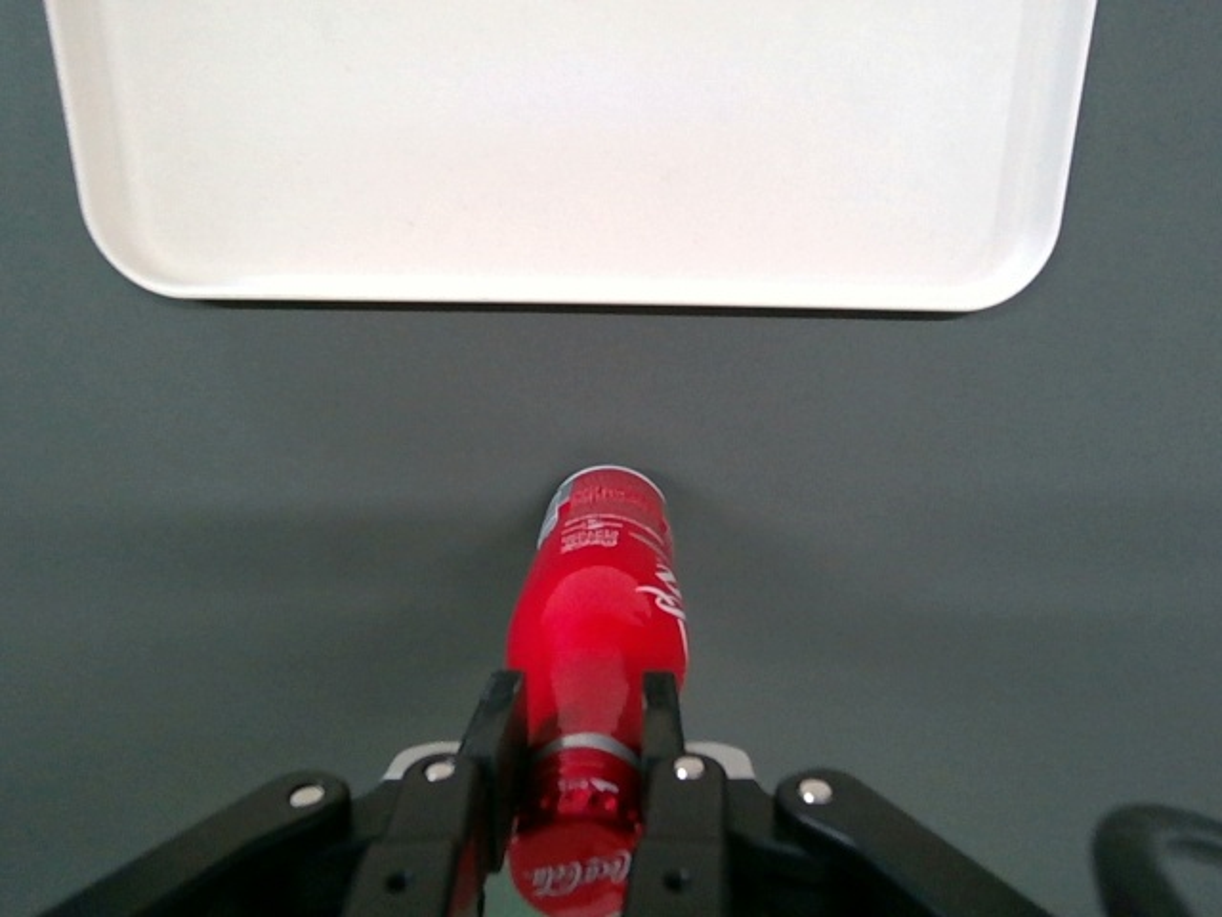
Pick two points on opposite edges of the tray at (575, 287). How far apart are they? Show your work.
Actual span ~ 39.2 cm
Edges: (73, 156), (1070, 156)
Apparent span = 1070 - 73 = 997 px
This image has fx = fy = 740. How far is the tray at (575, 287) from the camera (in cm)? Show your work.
Depth = focal length * actual span / apparent span = 740 * 39.2 / 997 = 29.1 cm
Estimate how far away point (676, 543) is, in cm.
33.3
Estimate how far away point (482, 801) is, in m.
0.115
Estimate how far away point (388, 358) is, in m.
0.308
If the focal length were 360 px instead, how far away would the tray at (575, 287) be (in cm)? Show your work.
Depth = focal length * actual span / apparent span = 360 * 39.2 / 997 = 14.2 cm
